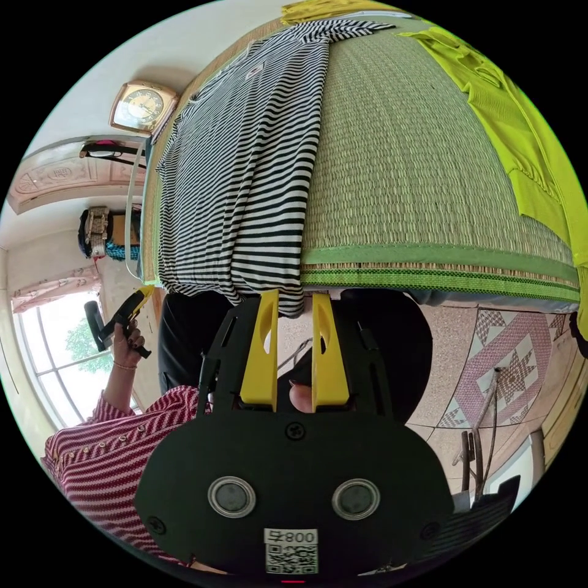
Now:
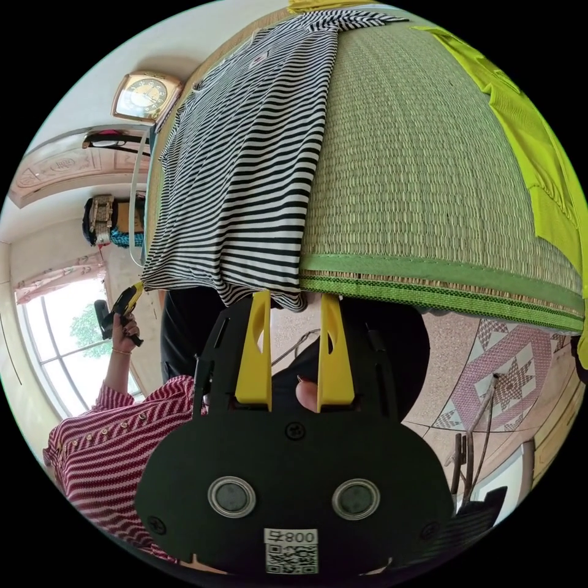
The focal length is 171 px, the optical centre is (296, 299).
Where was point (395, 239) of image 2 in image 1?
[390, 228]
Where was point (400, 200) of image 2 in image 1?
[392, 194]
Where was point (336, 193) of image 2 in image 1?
[333, 192]
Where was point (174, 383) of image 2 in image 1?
[173, 393]
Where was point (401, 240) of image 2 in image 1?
[396, 229]
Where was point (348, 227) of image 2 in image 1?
[346, 221]
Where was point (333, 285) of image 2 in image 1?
[335, 276]
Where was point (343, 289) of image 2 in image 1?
[345, 279]
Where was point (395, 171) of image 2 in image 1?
[385, 168]
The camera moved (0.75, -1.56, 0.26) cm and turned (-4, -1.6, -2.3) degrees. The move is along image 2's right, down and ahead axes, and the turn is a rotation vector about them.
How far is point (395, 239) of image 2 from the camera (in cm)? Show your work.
In image 1: (390, 228)
Lens distortion: too large to triangulate
Depth ≈ 9.8 cm
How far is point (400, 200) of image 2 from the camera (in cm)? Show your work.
In image 1: (392, 194)
Lens distortion: too large to triangulate
Depth ≈ 9.1 cm
